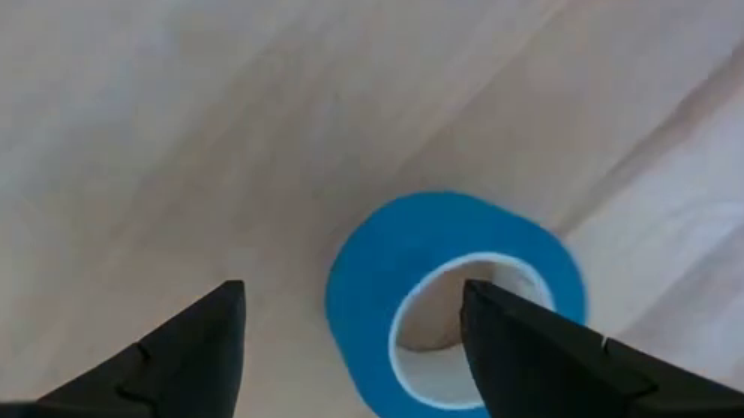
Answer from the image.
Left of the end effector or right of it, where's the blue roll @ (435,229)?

right

